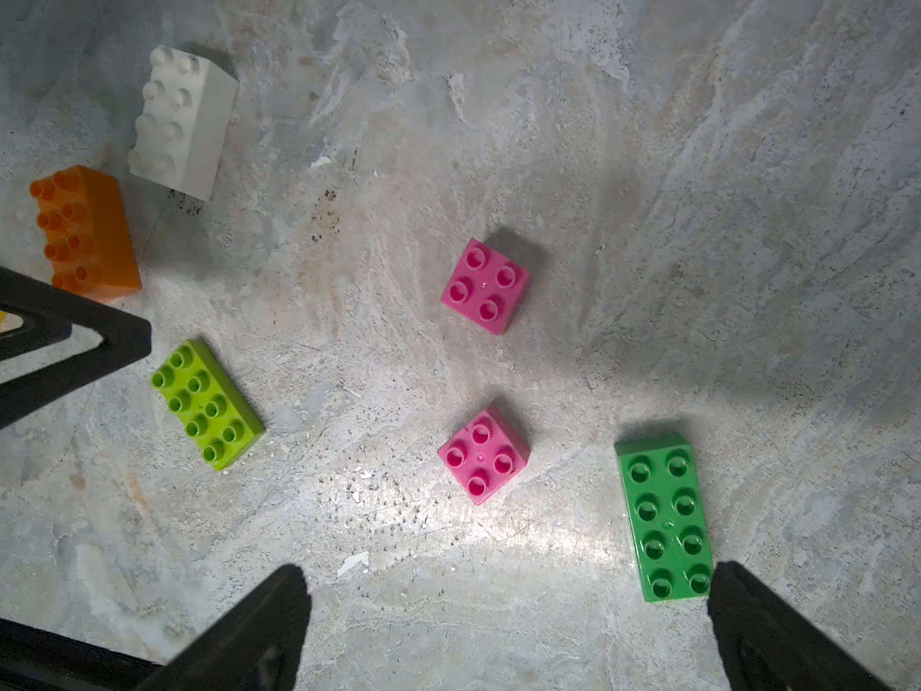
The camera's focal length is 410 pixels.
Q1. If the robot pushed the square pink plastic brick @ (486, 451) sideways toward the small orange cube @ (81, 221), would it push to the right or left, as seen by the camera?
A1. Left

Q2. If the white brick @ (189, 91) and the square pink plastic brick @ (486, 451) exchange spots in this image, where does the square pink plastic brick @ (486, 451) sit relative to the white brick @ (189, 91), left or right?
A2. Left

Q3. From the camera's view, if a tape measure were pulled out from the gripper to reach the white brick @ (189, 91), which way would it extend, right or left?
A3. Left

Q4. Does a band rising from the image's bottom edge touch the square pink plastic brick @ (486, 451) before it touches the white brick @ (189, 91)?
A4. Yes

